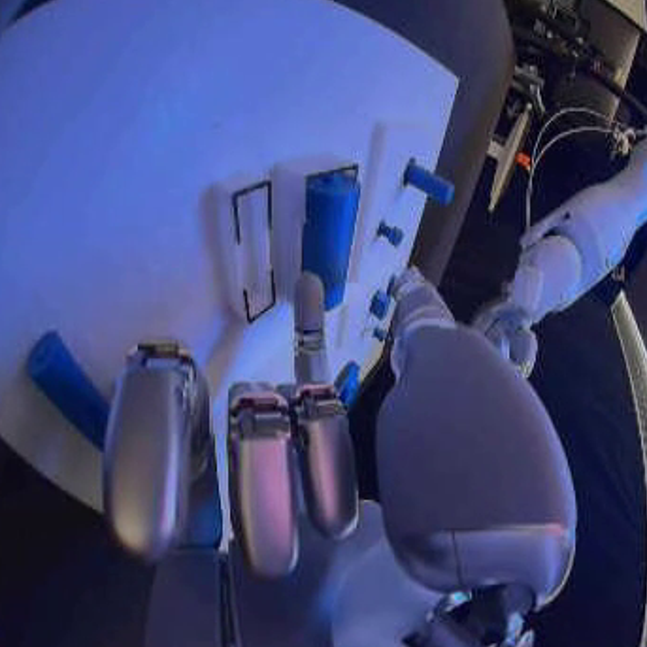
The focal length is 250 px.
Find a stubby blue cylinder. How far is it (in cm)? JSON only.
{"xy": [331, 217], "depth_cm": 11.0}
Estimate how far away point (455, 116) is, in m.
0.246
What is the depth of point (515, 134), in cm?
109.1
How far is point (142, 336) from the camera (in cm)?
8.1
